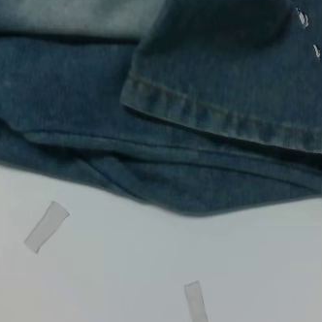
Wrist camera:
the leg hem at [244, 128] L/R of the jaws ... right
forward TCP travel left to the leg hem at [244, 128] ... 20.3cm
